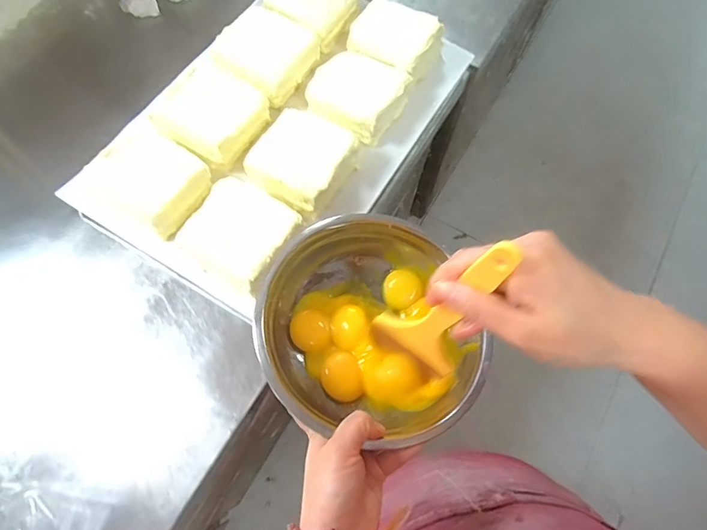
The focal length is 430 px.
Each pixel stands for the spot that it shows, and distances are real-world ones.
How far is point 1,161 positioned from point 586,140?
1.635 m

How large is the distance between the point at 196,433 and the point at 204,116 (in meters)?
0.433

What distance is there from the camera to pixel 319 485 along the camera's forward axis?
0.944 ft

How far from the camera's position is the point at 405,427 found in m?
0.366

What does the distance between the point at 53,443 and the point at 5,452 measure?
2.14 inches

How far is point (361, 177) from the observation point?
0.636m

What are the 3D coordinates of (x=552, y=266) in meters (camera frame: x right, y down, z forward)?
(0.107, 0.001, 0.229)

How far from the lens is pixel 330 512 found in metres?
0.275

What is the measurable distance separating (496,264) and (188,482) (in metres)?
0.477

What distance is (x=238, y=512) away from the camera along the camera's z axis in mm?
1097

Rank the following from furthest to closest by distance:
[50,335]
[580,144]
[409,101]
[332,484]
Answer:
[580,144] → [409,101] → [50,335] → [332,484]

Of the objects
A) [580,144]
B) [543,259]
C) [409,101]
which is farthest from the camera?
[580,144]

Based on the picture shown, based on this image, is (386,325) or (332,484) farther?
(386,325)

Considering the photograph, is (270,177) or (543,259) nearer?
(543,259)

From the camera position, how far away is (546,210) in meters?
1.619

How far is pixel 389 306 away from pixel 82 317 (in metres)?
0.448

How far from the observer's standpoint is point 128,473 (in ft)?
1.705

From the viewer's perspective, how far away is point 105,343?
0.588 metres

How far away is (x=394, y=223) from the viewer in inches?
15.88

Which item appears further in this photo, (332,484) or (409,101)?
(409,101)

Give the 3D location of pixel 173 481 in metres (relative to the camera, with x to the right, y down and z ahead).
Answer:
(-0.217, 0.262, 0.516)

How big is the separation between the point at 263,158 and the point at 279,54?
0.582 ft

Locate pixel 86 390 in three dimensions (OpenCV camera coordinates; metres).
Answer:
(-0.358, 0.168, 0.574)
